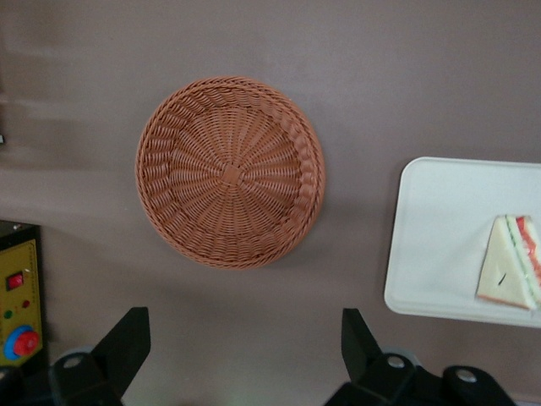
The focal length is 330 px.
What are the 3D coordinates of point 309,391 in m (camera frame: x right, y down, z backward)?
(0.070, 0.350, -0.622)

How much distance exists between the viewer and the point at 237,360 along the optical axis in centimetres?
62.5

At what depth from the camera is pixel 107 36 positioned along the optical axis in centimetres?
52.4

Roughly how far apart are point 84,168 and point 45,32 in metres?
0.225

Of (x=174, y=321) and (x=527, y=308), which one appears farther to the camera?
(x=174, y=321)

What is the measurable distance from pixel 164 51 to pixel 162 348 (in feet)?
1.774

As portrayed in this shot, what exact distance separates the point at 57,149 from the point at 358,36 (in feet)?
1.761

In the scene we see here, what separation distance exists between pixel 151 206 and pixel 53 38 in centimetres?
32.2

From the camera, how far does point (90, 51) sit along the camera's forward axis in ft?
1.747

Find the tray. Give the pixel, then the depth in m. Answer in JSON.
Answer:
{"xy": [439, 220], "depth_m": 0.527}

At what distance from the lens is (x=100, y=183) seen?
1.902 ft

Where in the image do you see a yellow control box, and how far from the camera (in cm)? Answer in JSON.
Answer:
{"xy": [17, 296], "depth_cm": 57.1}

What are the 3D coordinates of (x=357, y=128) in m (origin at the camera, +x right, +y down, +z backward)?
(0.133, -0.123, -0.512)

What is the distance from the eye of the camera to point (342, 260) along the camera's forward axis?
56.0 centimetres

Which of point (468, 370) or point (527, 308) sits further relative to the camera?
point (527, 308)

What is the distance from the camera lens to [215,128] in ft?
1.721

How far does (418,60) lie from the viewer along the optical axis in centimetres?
48.2

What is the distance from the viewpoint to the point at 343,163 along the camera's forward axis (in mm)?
525

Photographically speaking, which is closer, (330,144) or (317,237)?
(330,144)
